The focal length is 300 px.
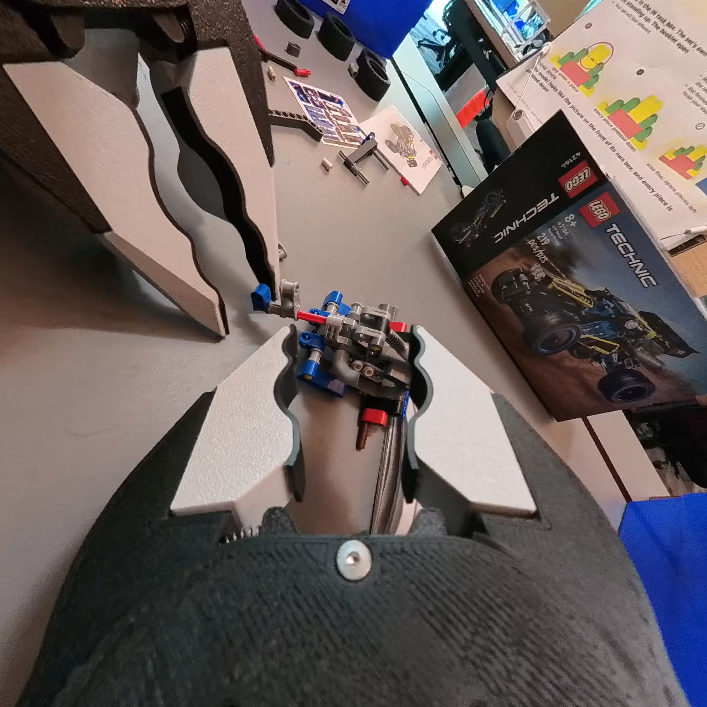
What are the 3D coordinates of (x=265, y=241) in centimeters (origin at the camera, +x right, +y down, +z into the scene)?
(-4.3, -5.4, 14.4)

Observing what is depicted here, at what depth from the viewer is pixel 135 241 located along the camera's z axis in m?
0.10

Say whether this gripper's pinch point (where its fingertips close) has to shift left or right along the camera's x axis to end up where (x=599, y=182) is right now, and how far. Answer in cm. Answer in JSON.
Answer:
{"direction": "right", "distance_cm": 19.3}

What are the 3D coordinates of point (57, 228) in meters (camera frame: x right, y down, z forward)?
(-0.132, -0.056, 0.132)

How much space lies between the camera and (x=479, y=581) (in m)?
0.05

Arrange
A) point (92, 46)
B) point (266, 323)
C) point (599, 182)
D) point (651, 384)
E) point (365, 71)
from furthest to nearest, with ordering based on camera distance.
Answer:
point (365, 71) → point (651, 384) → point (599, 182) → point (266, 323) → point (92, 46)

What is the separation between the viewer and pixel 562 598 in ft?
0.15

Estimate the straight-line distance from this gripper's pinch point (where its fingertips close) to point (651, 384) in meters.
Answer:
0.29

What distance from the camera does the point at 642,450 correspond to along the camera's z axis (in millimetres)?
465

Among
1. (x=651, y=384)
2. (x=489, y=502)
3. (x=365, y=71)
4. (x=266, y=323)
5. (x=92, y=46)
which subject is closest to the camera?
(x=489, y=502)

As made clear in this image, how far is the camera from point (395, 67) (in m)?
0.52

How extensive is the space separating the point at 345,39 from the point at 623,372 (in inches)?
19.19

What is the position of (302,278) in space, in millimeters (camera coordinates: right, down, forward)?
(-35, -52, 204)

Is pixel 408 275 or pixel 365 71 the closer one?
pixel 408 275

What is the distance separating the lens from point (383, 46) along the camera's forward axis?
46.8 centimetres

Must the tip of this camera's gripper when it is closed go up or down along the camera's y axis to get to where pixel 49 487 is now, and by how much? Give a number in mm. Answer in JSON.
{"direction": "down", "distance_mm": 60}

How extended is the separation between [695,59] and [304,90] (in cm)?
39.6

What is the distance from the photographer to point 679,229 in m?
0.29

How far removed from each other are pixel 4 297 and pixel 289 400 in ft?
0.38

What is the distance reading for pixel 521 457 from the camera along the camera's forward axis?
0.234ft

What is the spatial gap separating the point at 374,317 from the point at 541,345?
24.1cm

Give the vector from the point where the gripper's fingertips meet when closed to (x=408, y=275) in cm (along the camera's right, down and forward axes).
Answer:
(5.2, -6.0, 12.8)

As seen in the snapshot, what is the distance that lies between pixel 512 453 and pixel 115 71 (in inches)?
7.02

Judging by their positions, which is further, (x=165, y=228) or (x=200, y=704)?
(x=165, y=228)

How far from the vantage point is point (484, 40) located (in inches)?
60.88

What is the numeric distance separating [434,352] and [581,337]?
0.25 m

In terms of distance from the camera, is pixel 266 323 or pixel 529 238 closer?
pixel 266 323
